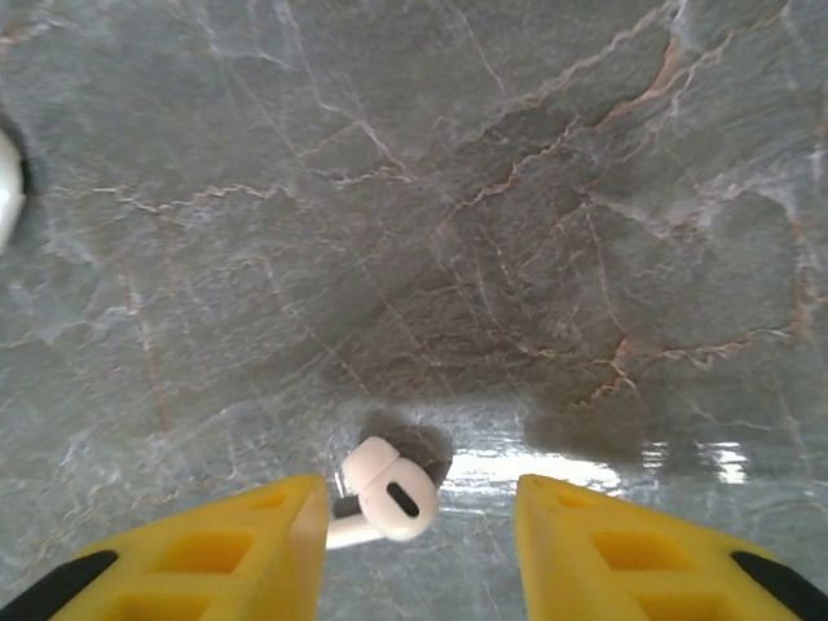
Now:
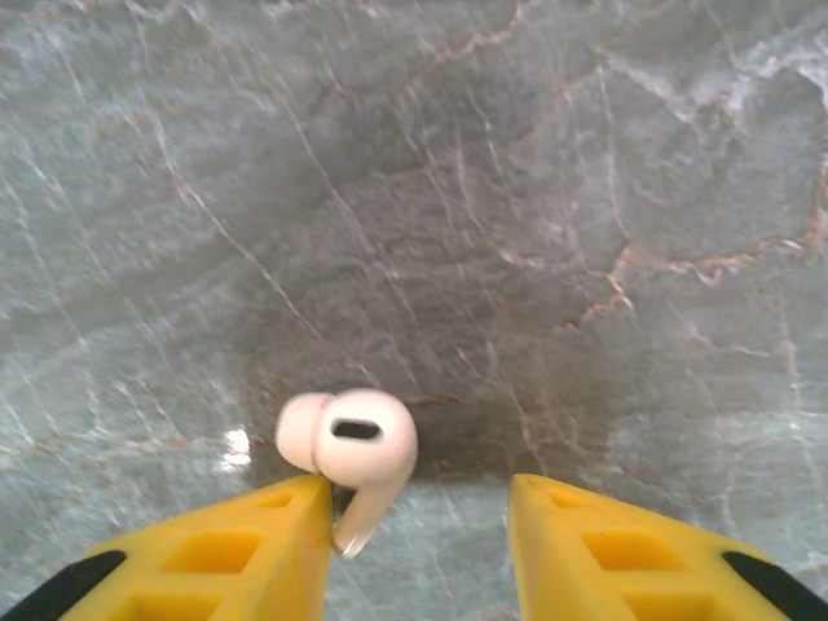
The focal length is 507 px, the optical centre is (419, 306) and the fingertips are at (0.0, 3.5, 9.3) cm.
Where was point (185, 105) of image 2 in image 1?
[285, 251]
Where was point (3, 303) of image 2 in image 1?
[176, 385]
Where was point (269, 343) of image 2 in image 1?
[349, 414]
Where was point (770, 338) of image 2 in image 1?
[771, 414]
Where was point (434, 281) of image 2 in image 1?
[468, 368]
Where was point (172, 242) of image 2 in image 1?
[280, 343]
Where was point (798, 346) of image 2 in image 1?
[801, 421]
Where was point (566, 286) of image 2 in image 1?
[575, 371]
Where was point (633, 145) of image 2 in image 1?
[619, 259]
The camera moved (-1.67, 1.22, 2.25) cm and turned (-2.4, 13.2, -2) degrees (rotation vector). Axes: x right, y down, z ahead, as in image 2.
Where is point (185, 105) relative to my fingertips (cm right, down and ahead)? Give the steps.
Match in image 1: (285, 251)
Lens distortion: small
With the camera's turn undone = (285, 251) rotated by (2.4, -13.2, 2) degrees = (151, 216)
Disparity in y = 216 − 105 = 111 px
Pixels from centre = 216 − 306 = -90 px
Depth = (focal length × move down − pixels from centre × move ahead) ÷ disparity = (507 × 1.22 − (-90) × 2.25) ÷ 111 = (618.54 − (-202.5)) ÷ 111 = 821.04 ÷ 111 = 7.4 cm
Right of the camera = (x − centre x) × depth ÷ focal length = (185 − 419) × 7.4 ÷ 507 = -3.4 cm
Down from the camera = (y − centre y) × depth ÷ focal length = (105 − 306) × 7.4 ÷ 507 = -2.9 cm
Offset = (right, down, depth) − fingertips = (-3.4, -2.9, 7.4) − (0.0, 3.5, 9.3) = (-3.4, -6.4, -1.9) cm
Would the fingertips close on that exact spot? no
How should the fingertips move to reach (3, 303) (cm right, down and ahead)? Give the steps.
Match in image 1: (176, 385)
Lens distortion: small
With the camera's turn undone = (176, 385) rotated by (2.4, -13.2, 2) degrees = (11, 362)
Disparity in y = 362 − 303 = 59 px
Pixels from centre = 362 − 306 = 56 px
Depth = (focal length × move down − pixels from centre × move ahead) ÷ disparity = (507 × 1.22 − 56 × 2.25) ÷ 59 = (618.54 − 126) ÷ 59 = 492.54 ÷ 59 = 8.3 cm
Right of the camera = (x − centre x) × depth ÷ focal length = (3 − 419) × 8.3 ÷ 507 = -6.8 cm
Down from the camera = (y − centre y) × depth ÷ focal length = (303 − 306) × 8.3 ÷ 507 = 0.0 cm
Offset = (right, down, depth) − fingertips = (-6.8, 0.0, 8.3) − (0.0, 3.5, 9.3) = (-6.8, -3.5, -1.0) cm
Would the fingertips close on that exact spot? no
